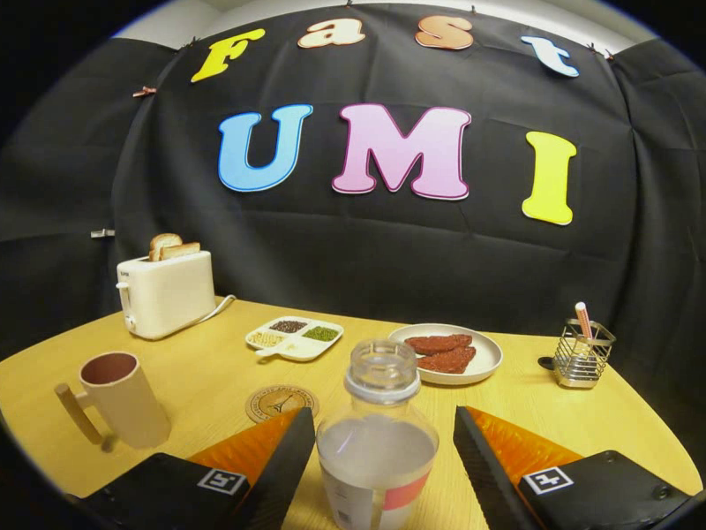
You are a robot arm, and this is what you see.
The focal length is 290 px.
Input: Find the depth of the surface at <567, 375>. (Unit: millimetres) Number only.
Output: 313
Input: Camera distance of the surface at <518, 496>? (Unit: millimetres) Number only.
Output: 47
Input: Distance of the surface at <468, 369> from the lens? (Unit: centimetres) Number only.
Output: 39
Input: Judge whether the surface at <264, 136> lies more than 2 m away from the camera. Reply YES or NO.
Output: NO.
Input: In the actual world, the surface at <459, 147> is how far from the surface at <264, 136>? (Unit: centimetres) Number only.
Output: 55
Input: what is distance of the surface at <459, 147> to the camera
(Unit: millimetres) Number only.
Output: 652
